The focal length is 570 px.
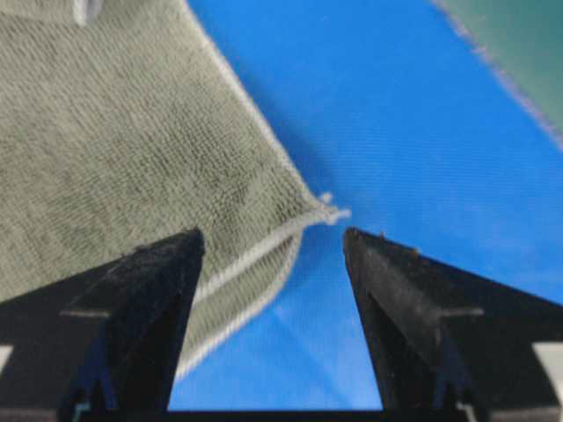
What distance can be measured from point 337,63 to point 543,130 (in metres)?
0.093

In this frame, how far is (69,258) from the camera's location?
8.50 inches

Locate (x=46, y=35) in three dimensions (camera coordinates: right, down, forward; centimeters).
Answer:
(-9.1, -7.3, 22.5)

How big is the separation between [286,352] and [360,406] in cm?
3.6

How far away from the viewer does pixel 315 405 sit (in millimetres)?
220

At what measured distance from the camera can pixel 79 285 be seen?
0.099m

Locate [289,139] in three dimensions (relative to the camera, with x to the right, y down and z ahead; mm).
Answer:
(5, -33, 233)

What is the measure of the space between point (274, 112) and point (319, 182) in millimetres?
34

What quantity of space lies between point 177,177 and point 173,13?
0.221 ft

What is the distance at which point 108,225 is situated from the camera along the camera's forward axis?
0.219 m

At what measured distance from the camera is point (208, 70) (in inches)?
9.08

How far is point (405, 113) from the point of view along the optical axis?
240 mm

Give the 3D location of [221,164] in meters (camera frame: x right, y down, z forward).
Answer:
(-0.023, -0.022, 0.229)

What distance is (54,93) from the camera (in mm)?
223

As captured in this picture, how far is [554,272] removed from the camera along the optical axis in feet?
0.780

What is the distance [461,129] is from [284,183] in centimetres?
8.0

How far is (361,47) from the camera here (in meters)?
0.242
